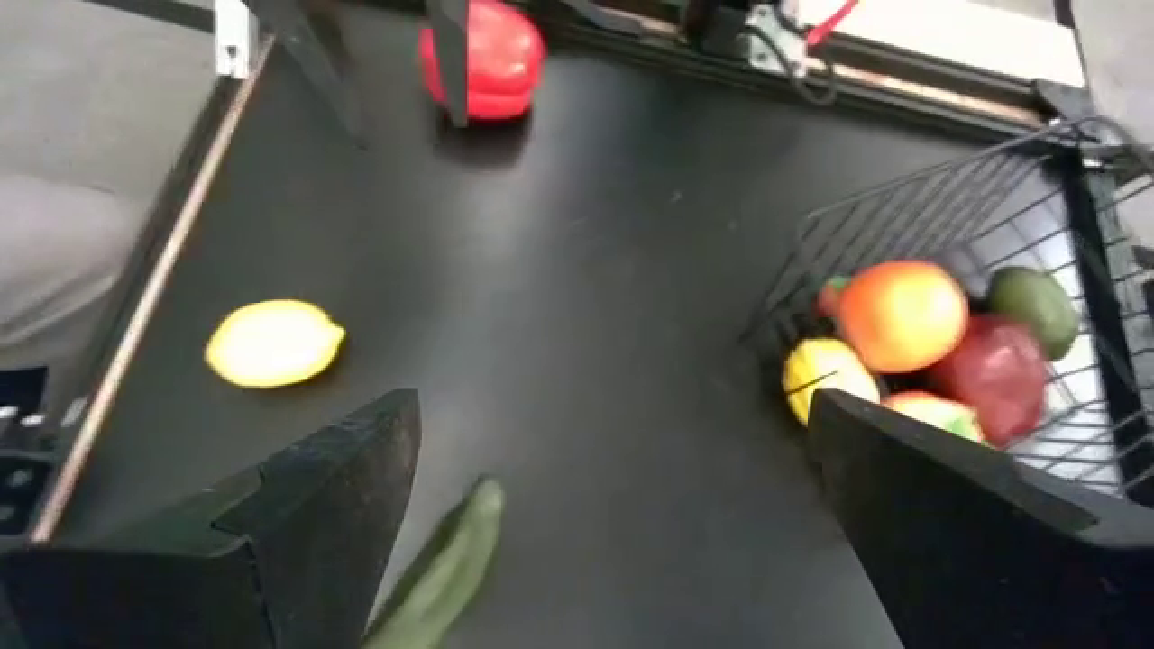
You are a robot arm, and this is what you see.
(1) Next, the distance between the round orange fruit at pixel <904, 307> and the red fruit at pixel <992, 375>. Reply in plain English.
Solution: About 8 cm.
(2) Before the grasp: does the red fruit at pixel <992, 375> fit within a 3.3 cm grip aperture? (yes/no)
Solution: No.
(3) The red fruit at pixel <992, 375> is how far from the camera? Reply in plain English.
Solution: 38 cm from the camera.
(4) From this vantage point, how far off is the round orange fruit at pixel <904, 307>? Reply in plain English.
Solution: The round orange fruit at pixel <904, 307> sits about 36 cm away.
